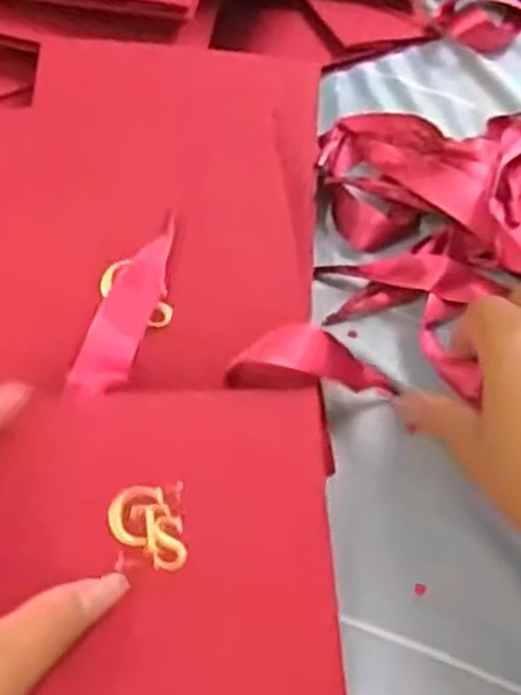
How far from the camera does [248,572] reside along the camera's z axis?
11.98 inches

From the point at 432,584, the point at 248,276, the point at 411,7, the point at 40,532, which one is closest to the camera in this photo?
the point at 40,532

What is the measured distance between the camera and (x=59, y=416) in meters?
0.305

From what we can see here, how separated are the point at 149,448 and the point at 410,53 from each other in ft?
1.018

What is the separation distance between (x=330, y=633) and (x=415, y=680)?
0.036 metres

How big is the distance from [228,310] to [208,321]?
0.010 meters

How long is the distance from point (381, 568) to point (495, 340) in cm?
10.3

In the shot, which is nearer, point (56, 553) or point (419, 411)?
point (56, 553)

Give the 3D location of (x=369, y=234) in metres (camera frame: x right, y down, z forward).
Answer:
(0.055, -0.057, 0.421)

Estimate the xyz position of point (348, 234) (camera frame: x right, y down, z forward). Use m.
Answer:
(0.044, -0.057, 0.421)

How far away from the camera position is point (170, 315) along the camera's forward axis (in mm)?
352

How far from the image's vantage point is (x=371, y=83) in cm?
48.5

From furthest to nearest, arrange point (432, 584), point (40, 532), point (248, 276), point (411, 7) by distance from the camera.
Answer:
1. point (411, 7)
2. point (248, 276)
3. point (432, 584)
4. point (40, 532)

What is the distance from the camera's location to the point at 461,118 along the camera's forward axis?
0.466 m

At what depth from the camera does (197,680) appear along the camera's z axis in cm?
29.3

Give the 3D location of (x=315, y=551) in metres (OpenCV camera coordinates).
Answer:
(0.021, 0.078, 0.310)

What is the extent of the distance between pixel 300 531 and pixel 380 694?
0.067m

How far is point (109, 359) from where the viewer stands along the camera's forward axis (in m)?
0.332

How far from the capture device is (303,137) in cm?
42.0

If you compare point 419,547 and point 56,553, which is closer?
point 56,553

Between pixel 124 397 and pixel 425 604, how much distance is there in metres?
0.144

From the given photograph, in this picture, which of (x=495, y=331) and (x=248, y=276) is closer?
(x=495, y=331)

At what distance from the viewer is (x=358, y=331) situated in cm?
39.3
